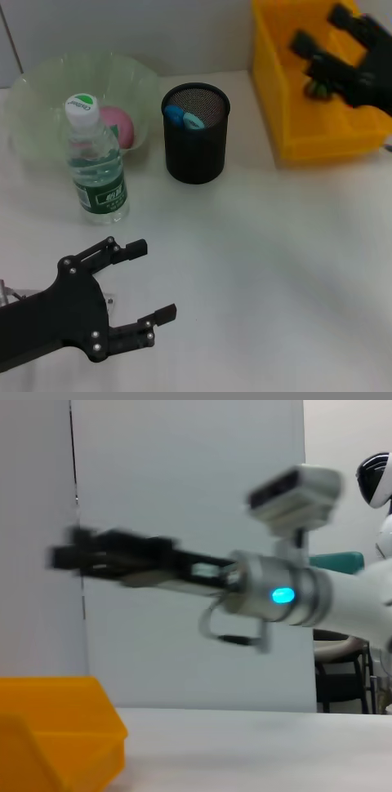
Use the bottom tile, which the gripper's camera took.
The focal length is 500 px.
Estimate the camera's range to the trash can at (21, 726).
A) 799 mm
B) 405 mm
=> B)
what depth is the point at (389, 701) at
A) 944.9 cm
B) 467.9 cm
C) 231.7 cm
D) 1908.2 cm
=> C)
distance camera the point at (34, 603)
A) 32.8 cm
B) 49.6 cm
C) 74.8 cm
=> C)
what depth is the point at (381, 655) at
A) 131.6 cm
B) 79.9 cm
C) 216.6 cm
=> C)
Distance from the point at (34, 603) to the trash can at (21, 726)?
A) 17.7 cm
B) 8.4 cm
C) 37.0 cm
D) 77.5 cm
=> C)
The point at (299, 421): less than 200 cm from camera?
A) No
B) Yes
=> B)
